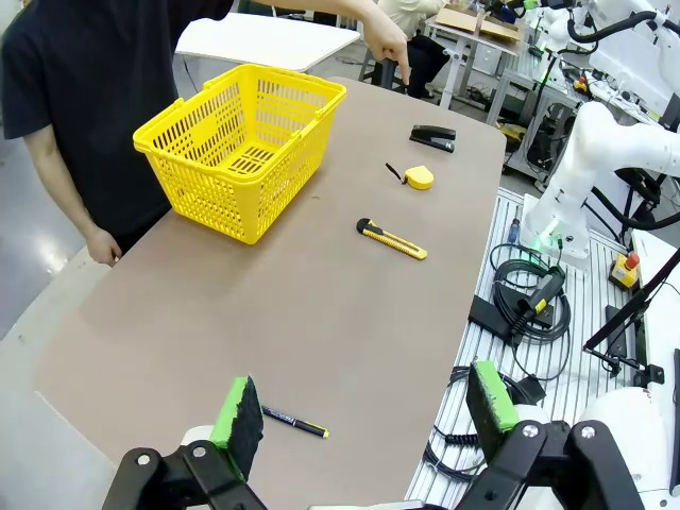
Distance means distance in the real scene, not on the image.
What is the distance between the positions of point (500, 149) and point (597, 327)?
554mm

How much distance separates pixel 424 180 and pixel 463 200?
0.331ft

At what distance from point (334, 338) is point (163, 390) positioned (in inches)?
10.64

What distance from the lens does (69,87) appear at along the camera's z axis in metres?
0.529

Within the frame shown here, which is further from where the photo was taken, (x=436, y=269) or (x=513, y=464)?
(x=436, y=269)

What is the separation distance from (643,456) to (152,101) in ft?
3.206

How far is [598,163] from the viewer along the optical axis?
73.4 centimetres

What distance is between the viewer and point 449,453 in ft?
1.982

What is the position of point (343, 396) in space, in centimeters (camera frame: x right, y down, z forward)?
(0.7, 19.6, 52.2)

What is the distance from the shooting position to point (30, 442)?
1056 mm

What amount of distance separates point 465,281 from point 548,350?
0.305 meters

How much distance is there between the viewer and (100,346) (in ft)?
1.699

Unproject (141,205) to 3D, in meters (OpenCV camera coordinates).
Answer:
(-0.450, -0.121, 0.793)

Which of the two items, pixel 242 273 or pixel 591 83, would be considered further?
pixel 591 83

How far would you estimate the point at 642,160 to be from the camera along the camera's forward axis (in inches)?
26.11

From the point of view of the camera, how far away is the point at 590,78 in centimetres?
192.6

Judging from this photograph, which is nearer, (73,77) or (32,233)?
(73,77)

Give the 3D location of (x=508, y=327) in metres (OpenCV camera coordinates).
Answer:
(0.371, 0.152, 0.778)

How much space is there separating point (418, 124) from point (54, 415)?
1711mm

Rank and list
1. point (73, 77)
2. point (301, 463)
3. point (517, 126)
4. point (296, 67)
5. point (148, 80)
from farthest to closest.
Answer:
point (517, 126)
point (296, 67)
point (148, 80)
point (73, 77)
point (301, 463)

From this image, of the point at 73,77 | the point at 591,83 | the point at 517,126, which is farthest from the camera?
the point at 517,126

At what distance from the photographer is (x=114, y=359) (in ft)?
1.667

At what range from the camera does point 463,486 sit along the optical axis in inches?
21.96
